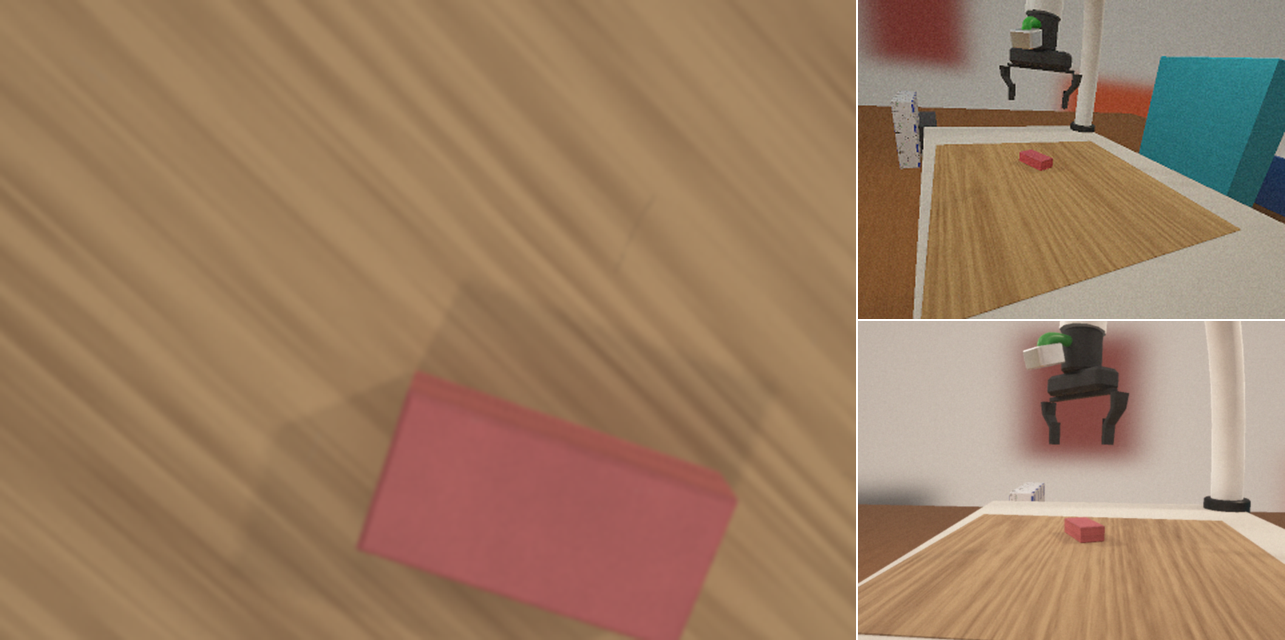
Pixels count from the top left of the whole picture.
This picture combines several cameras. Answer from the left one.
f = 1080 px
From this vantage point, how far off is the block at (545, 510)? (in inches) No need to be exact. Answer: Roughly 8 inches from the viewpoint.
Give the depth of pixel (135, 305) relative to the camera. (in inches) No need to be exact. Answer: 9 inches, roughly.
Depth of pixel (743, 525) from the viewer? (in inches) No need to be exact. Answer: Approximately 9 inches.
